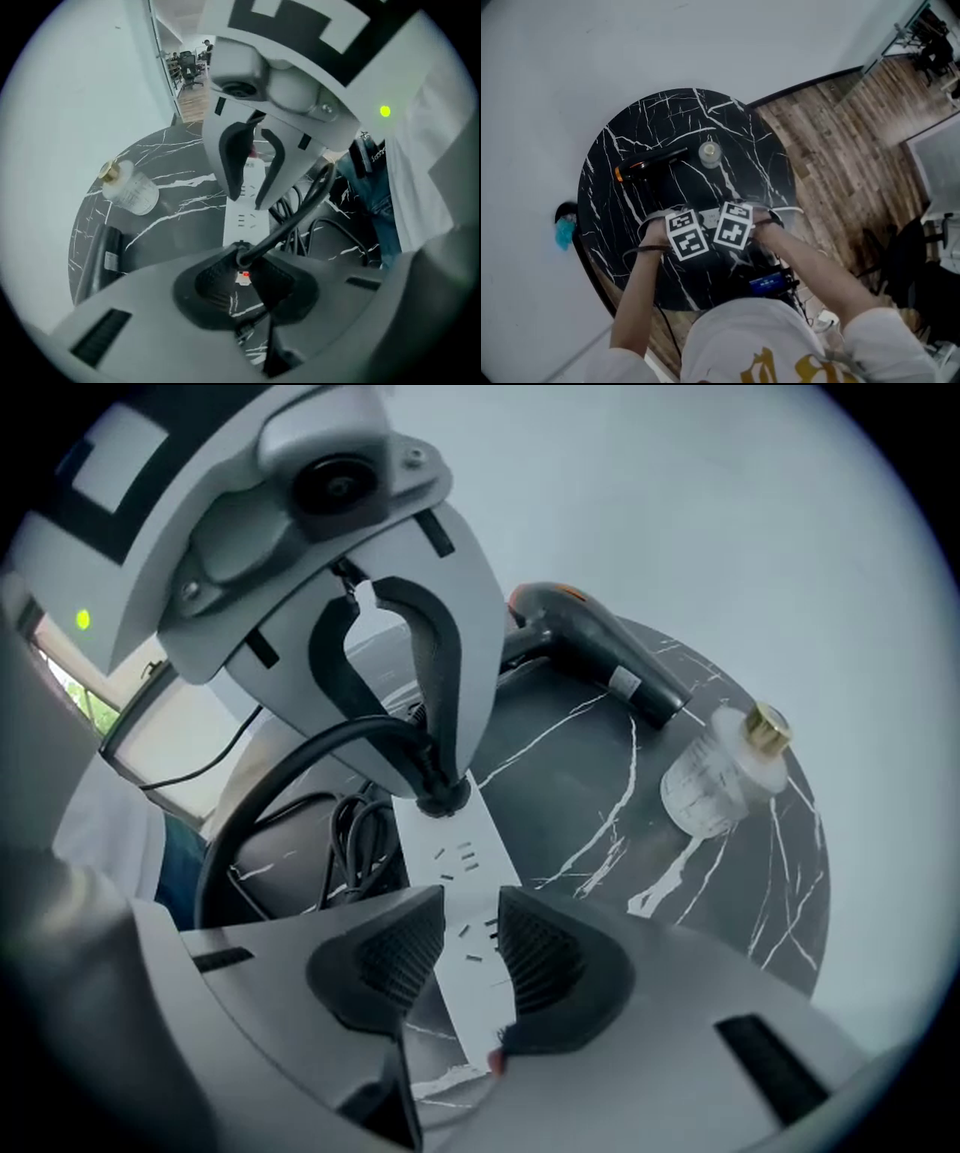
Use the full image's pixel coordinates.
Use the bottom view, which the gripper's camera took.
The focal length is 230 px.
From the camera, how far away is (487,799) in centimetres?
17.4

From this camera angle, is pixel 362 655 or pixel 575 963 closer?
pixel 575 963

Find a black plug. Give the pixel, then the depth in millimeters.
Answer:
(437, 786), 116 millimeters

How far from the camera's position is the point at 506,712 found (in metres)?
0.224

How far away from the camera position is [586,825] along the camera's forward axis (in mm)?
155

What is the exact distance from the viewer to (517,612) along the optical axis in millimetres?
238

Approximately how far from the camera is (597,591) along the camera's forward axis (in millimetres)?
390

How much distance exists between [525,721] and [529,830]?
11.0cm

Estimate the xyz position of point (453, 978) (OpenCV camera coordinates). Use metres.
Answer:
(-0.014, 0.112, 0.099)

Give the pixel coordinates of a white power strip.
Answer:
(458, 866)

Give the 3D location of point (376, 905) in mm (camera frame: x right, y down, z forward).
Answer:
(-37, 48, 72)

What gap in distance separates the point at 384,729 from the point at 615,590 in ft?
1.898

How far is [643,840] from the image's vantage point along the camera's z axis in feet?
0.466

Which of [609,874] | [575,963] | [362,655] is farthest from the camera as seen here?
[362,655]

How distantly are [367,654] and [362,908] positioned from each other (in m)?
0.425

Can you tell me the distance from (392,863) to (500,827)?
8.0 centimetres

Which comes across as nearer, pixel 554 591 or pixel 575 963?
pixel 575 963

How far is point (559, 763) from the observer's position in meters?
0.185

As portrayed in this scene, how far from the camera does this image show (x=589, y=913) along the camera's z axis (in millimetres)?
65
